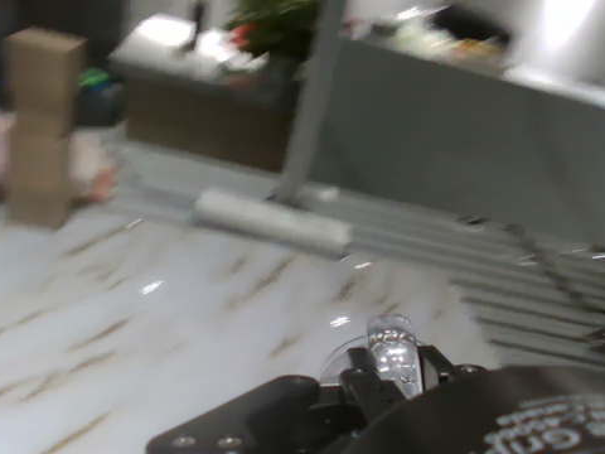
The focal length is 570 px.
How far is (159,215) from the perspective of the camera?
0.80 metres

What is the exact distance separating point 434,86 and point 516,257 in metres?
1.03

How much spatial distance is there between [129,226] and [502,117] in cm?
154.0

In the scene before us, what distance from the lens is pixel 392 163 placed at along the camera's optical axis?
6.700ft

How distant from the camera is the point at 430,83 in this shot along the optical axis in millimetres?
1891

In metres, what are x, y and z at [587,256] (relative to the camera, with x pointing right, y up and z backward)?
(0.551, -0.057, -1.110)

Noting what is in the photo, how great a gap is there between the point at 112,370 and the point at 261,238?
329 millimetres

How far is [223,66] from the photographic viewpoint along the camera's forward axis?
2251 mm

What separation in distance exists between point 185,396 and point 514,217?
6.015 feet

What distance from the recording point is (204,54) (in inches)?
91.29

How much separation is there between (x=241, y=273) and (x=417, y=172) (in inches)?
56.64

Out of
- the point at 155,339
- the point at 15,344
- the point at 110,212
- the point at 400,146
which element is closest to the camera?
the point at 15,344

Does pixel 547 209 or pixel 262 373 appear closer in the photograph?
pixel 262 373

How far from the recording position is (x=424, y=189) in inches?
82.11

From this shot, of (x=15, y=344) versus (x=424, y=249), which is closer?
(x=15, y=344)

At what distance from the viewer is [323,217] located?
3.088 feet

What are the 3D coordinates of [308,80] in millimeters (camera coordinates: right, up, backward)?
(8, 205, -796)

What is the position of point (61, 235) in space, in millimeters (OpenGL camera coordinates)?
(-295, -10, -696)

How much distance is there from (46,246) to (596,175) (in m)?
1.93

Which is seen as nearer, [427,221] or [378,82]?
[427,221]

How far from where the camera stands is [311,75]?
0.79 metres

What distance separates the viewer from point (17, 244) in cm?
65.7

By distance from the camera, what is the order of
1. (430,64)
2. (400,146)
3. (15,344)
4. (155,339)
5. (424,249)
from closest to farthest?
1. (15,344)
2. (155,339)
3. (424,249)
4. (430,64)
5. (400,146)
